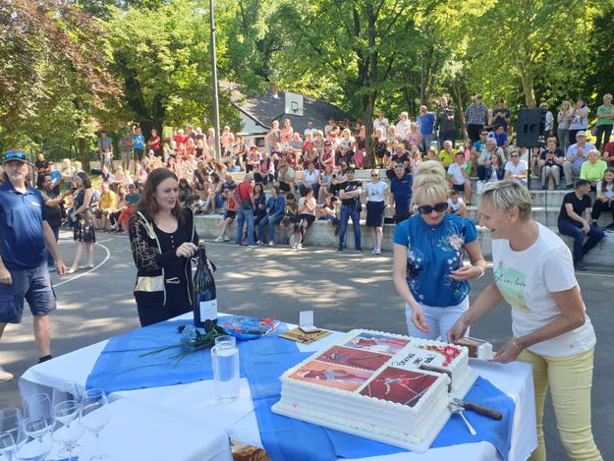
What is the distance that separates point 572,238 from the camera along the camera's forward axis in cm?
945

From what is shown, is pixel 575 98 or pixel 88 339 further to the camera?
pixel 575 98

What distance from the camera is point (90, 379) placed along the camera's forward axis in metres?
2.18

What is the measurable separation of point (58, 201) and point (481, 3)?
2005 centimetres

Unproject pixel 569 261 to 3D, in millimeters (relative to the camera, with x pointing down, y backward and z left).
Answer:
(142, -2150, -1182)

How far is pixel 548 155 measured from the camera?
1235 centimetres

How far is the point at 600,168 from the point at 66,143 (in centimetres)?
2689

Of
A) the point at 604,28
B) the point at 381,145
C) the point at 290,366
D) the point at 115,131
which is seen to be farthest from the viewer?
the point at 115,131

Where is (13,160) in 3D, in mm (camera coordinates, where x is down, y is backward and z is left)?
(-583, -4000, 2455)

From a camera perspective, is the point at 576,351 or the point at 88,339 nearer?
the point at 576,351

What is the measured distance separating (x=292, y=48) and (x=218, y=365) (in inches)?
760

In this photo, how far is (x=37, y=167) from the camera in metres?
14.3

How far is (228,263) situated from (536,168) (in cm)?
852

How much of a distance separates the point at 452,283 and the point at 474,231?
0.38 m

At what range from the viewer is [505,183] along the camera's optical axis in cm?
221

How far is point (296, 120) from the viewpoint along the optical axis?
41270mm

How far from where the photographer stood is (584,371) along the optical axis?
2273mm

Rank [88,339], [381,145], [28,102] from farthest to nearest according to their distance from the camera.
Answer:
[381,145], [28,102], [88,339]

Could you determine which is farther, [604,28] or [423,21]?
[604,28]

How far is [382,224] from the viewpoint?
10.8 m

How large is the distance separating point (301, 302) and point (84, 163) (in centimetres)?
2260

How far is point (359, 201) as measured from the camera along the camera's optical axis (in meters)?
11.2

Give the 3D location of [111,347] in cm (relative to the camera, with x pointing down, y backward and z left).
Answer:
(63, -258, 105)
